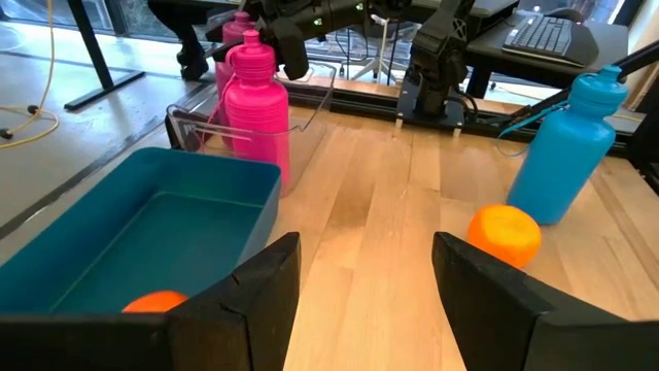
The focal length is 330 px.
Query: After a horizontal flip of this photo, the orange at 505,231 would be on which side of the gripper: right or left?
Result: Left.
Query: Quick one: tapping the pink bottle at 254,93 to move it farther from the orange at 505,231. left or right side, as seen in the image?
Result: Right.
